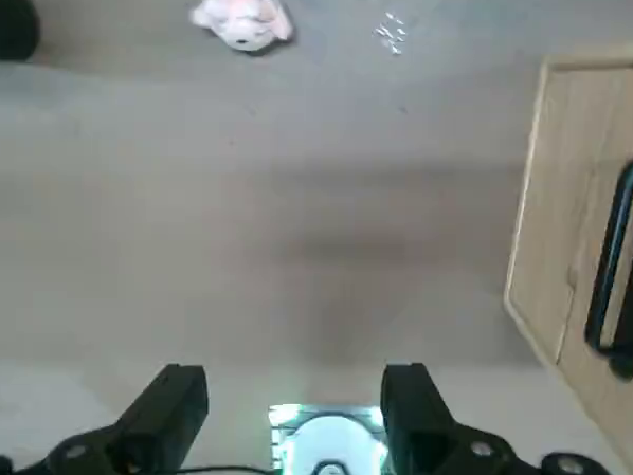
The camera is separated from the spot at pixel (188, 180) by 57.1 centimeters.
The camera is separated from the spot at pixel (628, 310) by 32.8 centimeters.
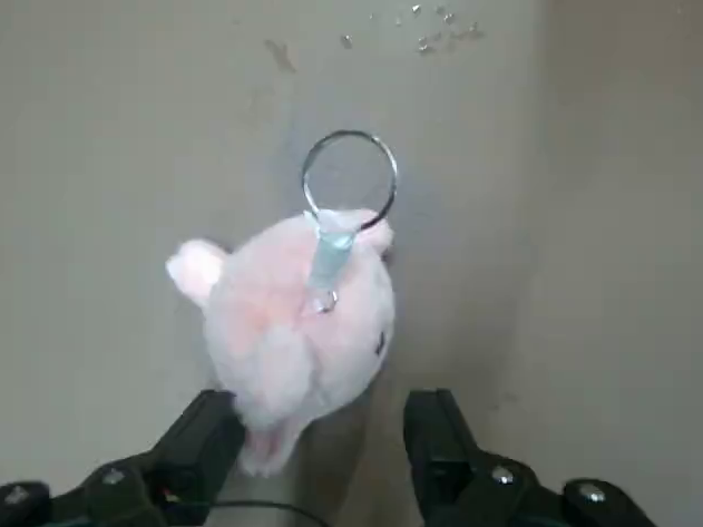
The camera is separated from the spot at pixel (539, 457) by 20.3 centimeters.
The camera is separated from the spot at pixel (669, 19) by 23.8 centimeters.
